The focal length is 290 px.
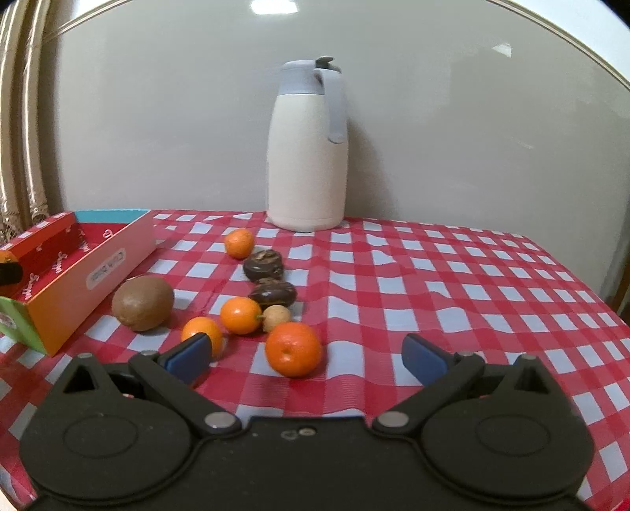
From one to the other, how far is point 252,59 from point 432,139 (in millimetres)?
374

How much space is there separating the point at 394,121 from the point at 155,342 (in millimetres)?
514

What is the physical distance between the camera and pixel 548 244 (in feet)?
1.81

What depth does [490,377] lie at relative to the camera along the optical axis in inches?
2.93

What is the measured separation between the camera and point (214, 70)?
454mm

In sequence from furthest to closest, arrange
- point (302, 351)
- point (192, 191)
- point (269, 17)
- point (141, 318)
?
point (192, 191) → point (269, 17) → point (141, 318) → point (302, 351)

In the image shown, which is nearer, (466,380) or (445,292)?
(466,380)

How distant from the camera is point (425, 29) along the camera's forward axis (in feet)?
1.26

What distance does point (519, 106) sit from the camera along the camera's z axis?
16.72 inches

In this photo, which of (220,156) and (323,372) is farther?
(220,156)

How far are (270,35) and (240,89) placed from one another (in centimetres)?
12.5

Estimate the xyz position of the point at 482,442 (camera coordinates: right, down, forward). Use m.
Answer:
(0.035, 0.035, 0.043)

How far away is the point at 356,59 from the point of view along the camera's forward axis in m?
0.43

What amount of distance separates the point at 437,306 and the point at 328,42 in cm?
48.4

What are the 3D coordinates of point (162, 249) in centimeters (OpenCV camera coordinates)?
(-20.3, -2.4, 37.5)

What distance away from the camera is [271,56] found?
43.9cm

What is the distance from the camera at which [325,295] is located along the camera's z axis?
0.28 metres

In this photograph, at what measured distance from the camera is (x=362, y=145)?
507 millimetres

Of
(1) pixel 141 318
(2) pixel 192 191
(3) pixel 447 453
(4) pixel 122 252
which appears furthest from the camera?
(2) pixel 192 191

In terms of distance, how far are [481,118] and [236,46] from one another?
497 millimetres

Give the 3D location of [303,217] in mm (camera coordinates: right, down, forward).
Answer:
(-7, -74, 432)

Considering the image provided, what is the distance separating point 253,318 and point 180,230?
0.929 ft

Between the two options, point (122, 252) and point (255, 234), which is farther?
point (255, 234)
